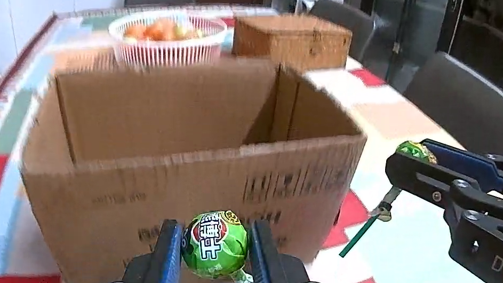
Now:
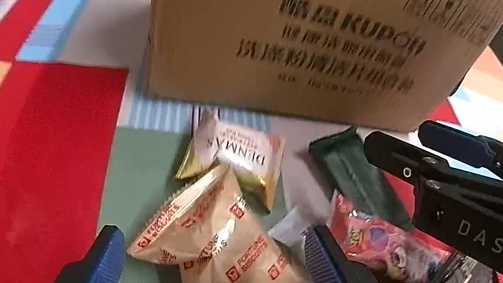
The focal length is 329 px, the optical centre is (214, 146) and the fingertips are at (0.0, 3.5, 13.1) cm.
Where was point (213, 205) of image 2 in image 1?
out of view
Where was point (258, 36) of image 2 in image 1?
[133, 254]
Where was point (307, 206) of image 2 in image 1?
out of view
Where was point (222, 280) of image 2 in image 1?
out of view
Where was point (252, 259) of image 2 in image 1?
out of view
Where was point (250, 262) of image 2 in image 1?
out of view
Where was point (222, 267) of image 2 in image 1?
out of view
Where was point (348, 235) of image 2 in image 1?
out of view
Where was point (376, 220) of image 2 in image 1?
out of view
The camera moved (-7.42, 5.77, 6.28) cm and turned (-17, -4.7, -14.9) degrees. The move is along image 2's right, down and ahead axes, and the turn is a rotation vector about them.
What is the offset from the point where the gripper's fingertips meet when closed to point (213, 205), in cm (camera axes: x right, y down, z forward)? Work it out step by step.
Same point in image 1: out of view, so can't triangulate
Depth by eye ≈ 15.4 cm
Right of the camera = (x - centre x) · depth / focal length = (213 - 214) · 15.4 / 329 = 0.0 cm
Down from the camera = (y - centre y) · depth / focal length = (205 - 146) · 15.4 / 329 = 2.8 cm
Offset = (right, down, depth) - fingertips = (0.0, 2.8, 15.4) - (0.0, 3.5, 13.1) = (0.0, -0.7, 2.3) cm
Would the fingertips close on that exact spot? no
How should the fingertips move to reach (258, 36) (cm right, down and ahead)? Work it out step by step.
Same point in image 1: (133, 254)
Lens distortion: too large to triangulate
Depth by eye ≈ 17.8 cm
Right of the camera ≈ 2.5 cm
Down from the camera ≈ -6.3 cm
Offset = (right, down, depth) - fingertips = (2.5, -6.3, 17.8) - (0.0, 3.5, 13.1) = (2.5, -9.8, 4.7) cm
Would the fingertips close on that exact spot? no
